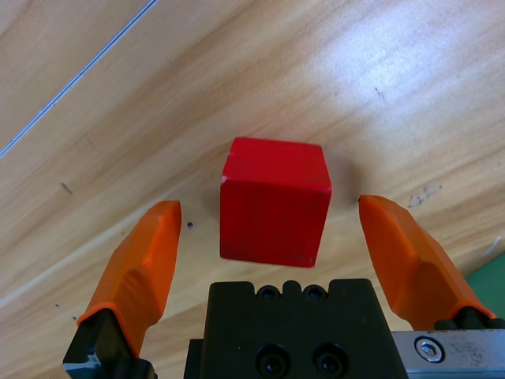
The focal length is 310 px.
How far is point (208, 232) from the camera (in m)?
0.18
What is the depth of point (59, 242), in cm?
19.1
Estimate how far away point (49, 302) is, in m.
0.22
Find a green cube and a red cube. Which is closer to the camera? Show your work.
Green cube: pixel (491, 278), depth ~ 16.4 cm
Red cube: pixel (274, 202), depth ~ 11.4 cm
Comparison: 11.4 < 16.4
Answer: red cube
